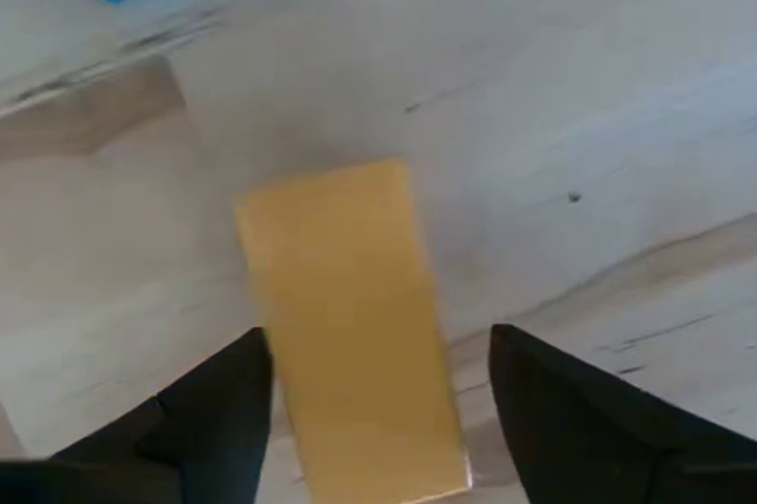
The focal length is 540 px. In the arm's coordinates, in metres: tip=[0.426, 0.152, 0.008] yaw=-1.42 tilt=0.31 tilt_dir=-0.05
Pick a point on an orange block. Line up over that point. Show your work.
Orange block: at (350, 337)
Spot straight below the gripper: (390, 347)
Offset right in the picture: about -0.008 m
Offset up in the picture: about 0.004 m
Picture right, in the arm's axes = (cos(yaw), sin(yaw)) = (cos(-1.42), sin(-1.42)) = (0.150, -0.989)
Picture up, in the arm's axes = (-sin(yaw), cos(yaw)) = (0.989, 0.150)
Move = offset right * picture right + offset up * picture up = -0.008 * (0.150, -0.989) + 0.004 * (0.989, 0.150) = (0.003, 0.009) m
Goal = tip + move = (0.426, 0.152) + (0.003, 0.009) = (0.429, 0.161) m
Distance to move = sqrt(0.003^2 + 0.009^2) = 0.009 m
Lined up already (within 0.02 m)? 0.009 < 0.02, so yes
